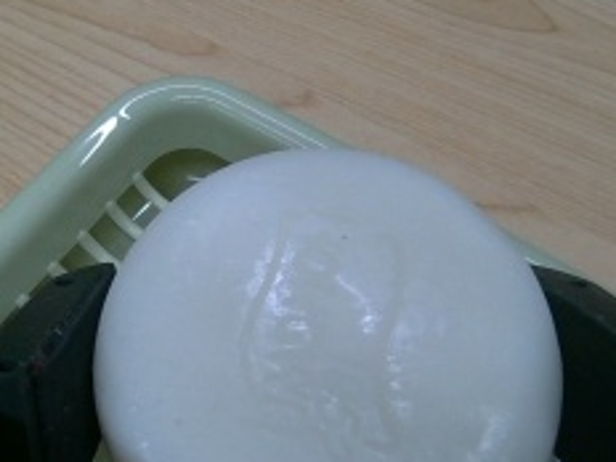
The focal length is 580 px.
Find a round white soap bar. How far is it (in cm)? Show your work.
Pixel: (330, 378)
Opposite edges: (96, 375), (558, 375)
Apparent span = 558 − 96 = 462 px
True span ≈ 5.9 cm
Depth = focal length × true span / apparent span = 580 × 5.9 / 462 = 7.4 cm
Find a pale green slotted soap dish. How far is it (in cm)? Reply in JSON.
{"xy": [184, 126], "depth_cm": 12.4}
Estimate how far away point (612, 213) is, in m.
0.143
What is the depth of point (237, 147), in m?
0.123
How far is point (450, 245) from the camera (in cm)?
7.6
